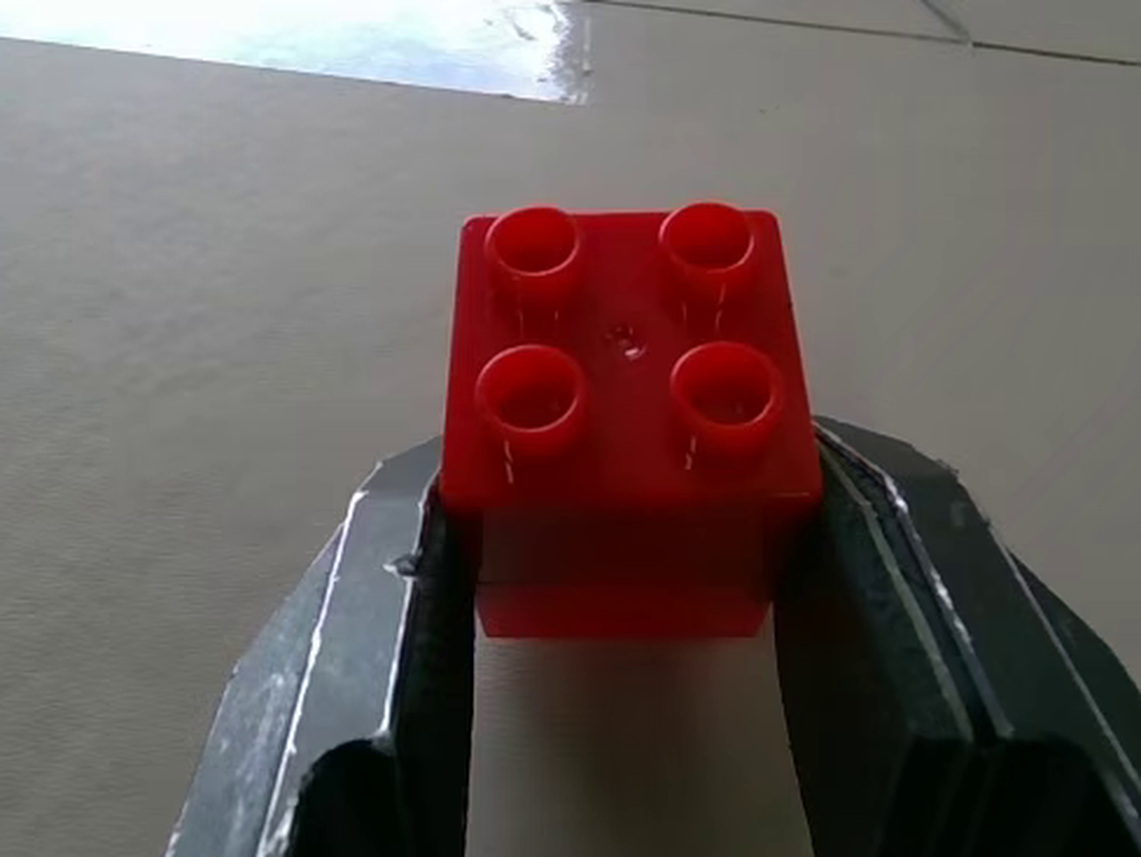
the red cube how wide
a) 56 mm
b) 9 mm
c) 31 mm
d) 17 mm
=> c
Tell me the actual length of the red cube.
a) 23 mm
b) 85 mm
c) 164 mm
d) 44 mm
=> d
the depth at the red cube?
a) 79 mm
b) 124 mm
=> a
